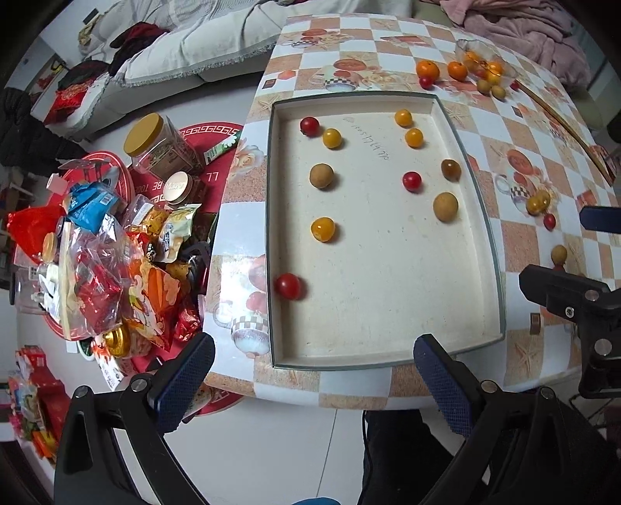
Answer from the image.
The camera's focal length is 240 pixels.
the dark fruit at (451, 170) or the tray at (388, 359) nearer to camera
tray
how much further back is the point at (247, 241) compared to the point at (489, 279)
(in m) Digits only.
0.062
Give me the depth of the brown longan at (321, 176). (in m) Digits only.
0.223
The point at (203, 226) vs the point at (320, 241): how much deeper into the scene is the first? (in m) Digits only.
0.208
Let me know the depth of the point at (128, 288). (in m) Digits only.
0.358
depth of the point at (180, 241)
(in m) Digits only.
0.374
How far off is the point at (253, 156) from whoever took this picture? (in m) Digits only.
0.269
